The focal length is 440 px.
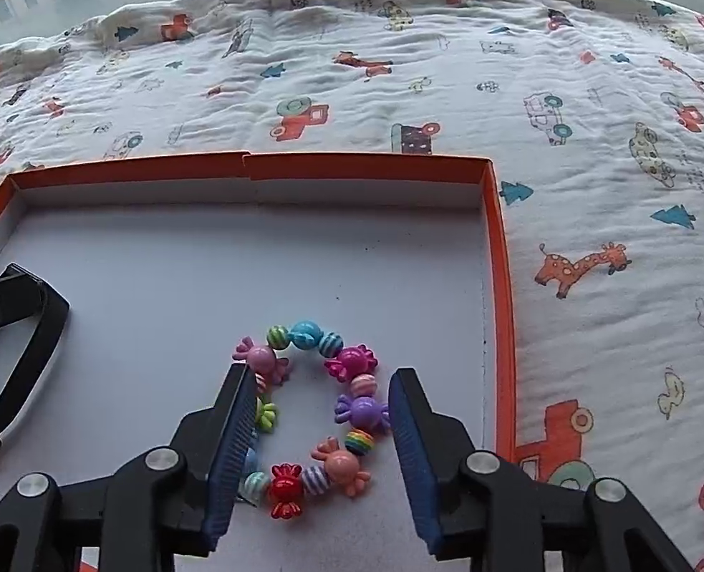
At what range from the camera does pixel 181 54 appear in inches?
13.22

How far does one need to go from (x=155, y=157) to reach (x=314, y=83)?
0.128 meters

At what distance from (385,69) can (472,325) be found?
0.662ft

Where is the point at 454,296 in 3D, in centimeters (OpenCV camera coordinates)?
(4.3, 0.4, 18.0)

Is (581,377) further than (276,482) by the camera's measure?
Yes

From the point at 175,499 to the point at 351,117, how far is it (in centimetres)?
23.9

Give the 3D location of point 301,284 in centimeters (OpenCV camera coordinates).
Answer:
(-2.2, -0.1, 19.1)

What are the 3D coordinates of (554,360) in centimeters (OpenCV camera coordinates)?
(8.1, 3.0, 16.1)

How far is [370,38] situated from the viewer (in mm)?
306

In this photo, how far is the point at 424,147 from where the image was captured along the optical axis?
0.235 metres

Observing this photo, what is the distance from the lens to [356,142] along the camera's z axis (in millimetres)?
242

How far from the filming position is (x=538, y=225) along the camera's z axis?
0.199 meters

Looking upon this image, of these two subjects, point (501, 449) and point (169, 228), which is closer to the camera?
point (501, 449)

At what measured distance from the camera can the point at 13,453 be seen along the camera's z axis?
0.149m

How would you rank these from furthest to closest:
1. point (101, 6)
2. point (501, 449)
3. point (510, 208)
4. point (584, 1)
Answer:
point (101, 6), point (584, 1), point (510, 208), point (501, 449)

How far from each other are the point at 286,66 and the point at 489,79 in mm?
148

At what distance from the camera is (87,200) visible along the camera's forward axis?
0.233m

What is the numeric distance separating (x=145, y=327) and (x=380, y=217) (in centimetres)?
12.1

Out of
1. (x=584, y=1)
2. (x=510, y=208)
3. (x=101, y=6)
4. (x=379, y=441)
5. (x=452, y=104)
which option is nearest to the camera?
(x=379, y=441)

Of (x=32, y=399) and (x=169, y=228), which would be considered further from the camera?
(x=169, y=228)

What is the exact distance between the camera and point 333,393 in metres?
0.161

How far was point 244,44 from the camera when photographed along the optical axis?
0.308 metres

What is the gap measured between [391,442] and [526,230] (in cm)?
11.7
